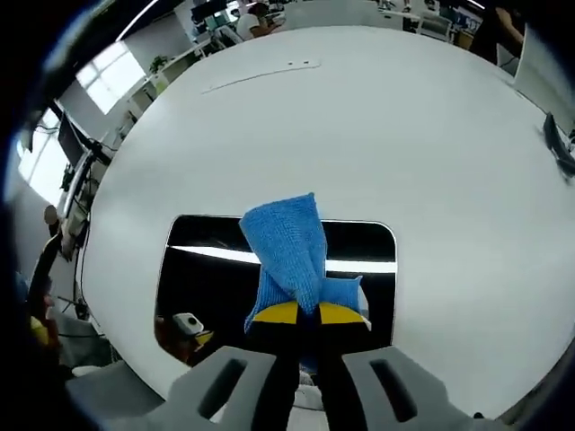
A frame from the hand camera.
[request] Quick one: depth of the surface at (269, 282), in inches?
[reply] That's 4.5 inches.
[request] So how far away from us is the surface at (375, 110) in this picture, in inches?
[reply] 7.8 inches.
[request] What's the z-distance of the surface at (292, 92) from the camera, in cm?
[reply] Somewhere near 24.9 centimetres.
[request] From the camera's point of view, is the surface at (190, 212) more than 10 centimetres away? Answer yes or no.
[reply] Yes
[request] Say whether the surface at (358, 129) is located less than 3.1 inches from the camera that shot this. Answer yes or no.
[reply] No
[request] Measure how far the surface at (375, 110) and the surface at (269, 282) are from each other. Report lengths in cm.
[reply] It comes to 23.0 centimetres.
